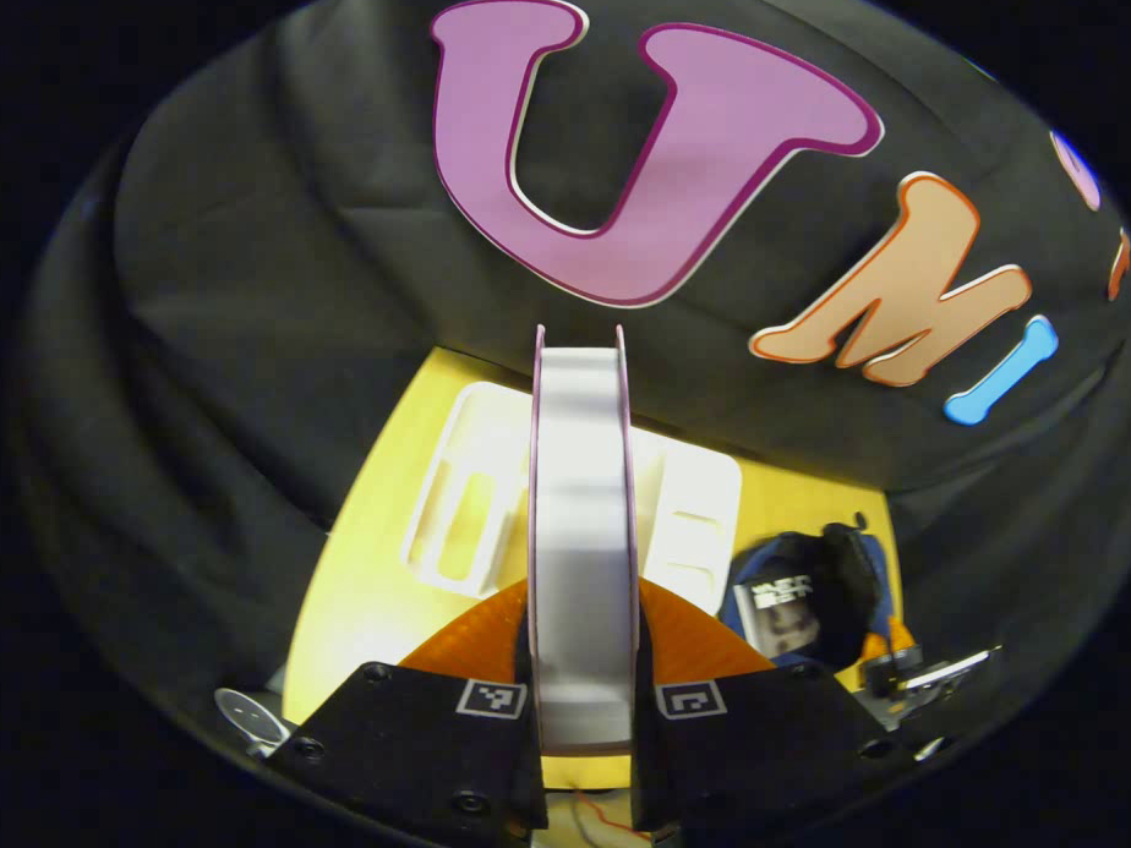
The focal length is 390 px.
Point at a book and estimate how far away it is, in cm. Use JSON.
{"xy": [585, 542], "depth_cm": 11.4}
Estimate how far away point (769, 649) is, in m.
0.46
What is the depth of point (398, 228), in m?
0.31
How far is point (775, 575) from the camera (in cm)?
54.3
